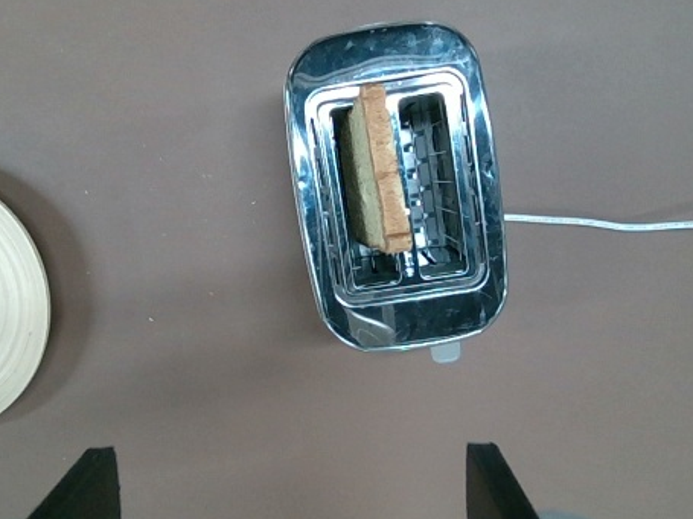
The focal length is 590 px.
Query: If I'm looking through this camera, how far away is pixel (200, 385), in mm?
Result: 656 mm
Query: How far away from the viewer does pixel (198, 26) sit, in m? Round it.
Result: 0.60 m
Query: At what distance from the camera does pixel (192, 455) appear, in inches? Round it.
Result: 26 in
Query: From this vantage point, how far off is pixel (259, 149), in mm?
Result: 619 mm
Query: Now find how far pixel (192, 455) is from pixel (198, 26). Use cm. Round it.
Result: 47 cm
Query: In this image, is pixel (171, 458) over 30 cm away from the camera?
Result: Yes
